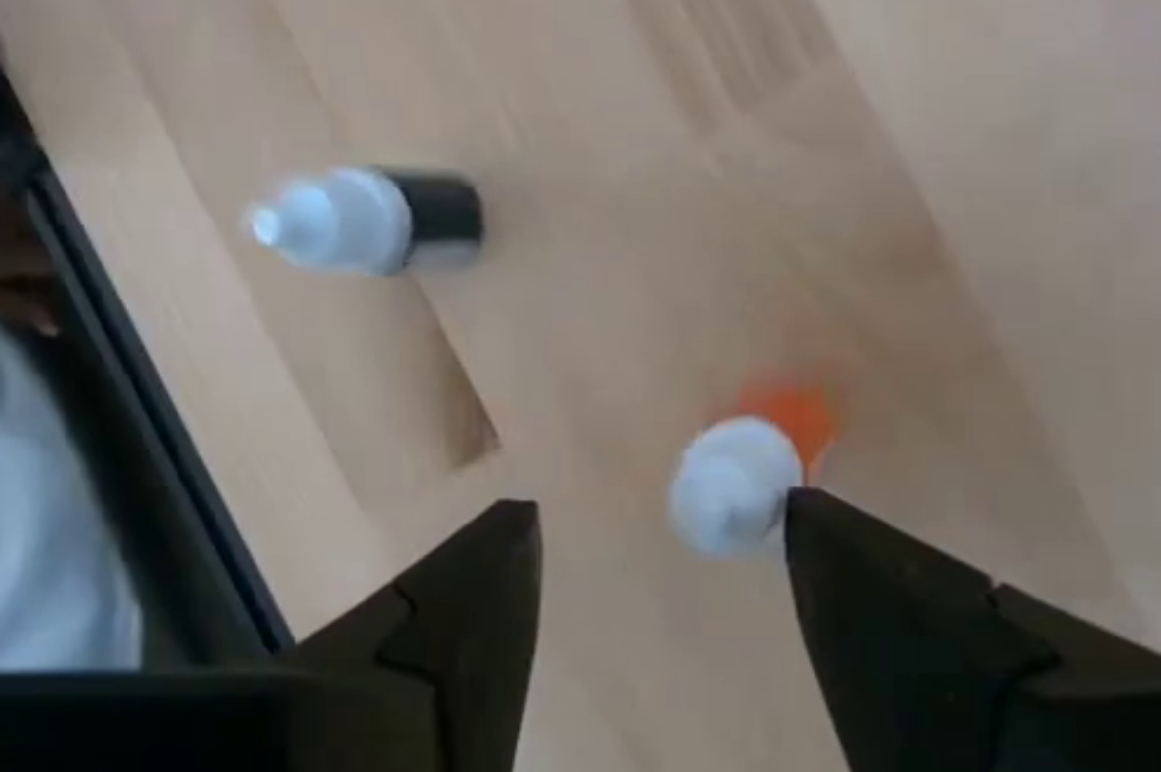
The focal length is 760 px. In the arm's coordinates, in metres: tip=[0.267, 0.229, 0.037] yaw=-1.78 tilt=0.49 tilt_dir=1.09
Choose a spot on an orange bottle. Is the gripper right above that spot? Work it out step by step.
Orange bottle: at (743, 471)
Spot straight below the gripper: (666, 515)
Offset right in the picture: about 0.011 m
Offset up in the picture: about 0.007 m
Picture right, in the arm's axes = (cos(yaw), sin(yaw)) = (cos(-1.78), sin(-1.78)) = (-0.208, -0.978)
Picture up, in the arm's axes = (-sin(yaw), cos(yaw)) = (0.978, -0.208)
Move = offset right * picture right + offset up * picture up = 0.011 * (-0.208, -0.978) + 0.007 * (0.978, -0.208) = (0.005, -0.012) m
Target = tip + move = (0.267, 0.229) + (0.005, -0.012) = (0.272, 0.217) m
Distance to move = sqrt(0.005^2 + (-0.012)^2) = 0.013 m
Lined up (within 0.02 m)? 0.013 < 0.02, so yes
